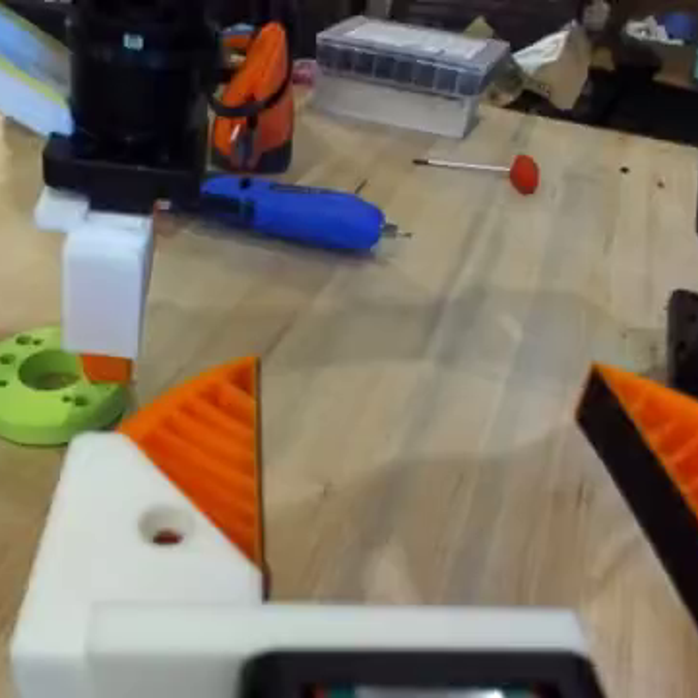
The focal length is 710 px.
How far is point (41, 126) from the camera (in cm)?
29.5
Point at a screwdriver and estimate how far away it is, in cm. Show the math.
Location: (291, 210)
Edges: (287, 241), (296, 186)
Apparent size = sqrt((296 - 287)^2 + (241 - 186)^2) = 56 px
Physical size: about 4.4 cm
Depth = focal length * physical size / apparent size = 710 * 4.4 / 56 = 55.8 cm
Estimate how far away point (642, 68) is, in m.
1.556
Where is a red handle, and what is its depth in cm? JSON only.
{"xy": [526, 175], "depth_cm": 69.4}
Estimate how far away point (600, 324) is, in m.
0.518
